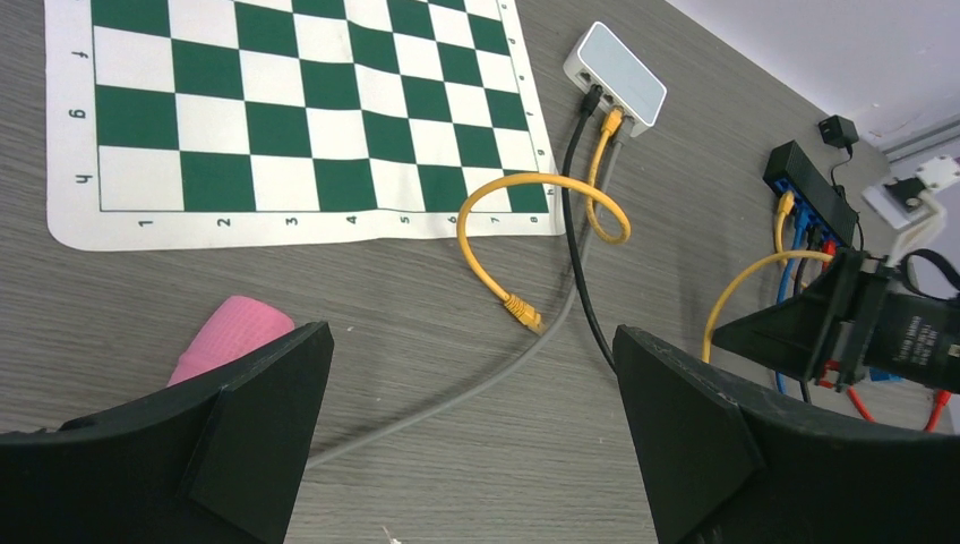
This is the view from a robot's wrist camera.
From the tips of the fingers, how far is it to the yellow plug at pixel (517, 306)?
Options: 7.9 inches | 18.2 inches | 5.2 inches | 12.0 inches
7.9 inches
